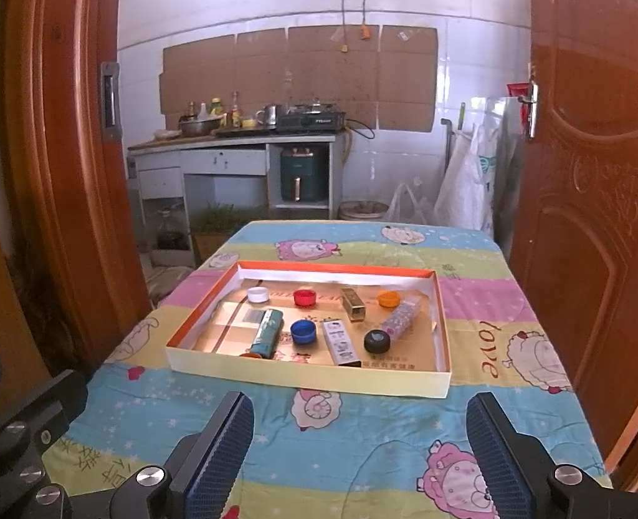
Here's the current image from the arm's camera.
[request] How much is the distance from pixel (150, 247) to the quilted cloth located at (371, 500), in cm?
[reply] 232.9 centimetres
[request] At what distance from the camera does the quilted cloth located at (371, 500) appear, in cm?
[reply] About 24.6 centimetres from the camera.
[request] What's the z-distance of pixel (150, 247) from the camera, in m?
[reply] The depth is 2.278 metres.
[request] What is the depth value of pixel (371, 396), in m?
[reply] It's about 0.352 metres away.
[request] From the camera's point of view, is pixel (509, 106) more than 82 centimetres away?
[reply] Yes
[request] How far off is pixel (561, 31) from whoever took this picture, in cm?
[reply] 73.7 centimetres or so.
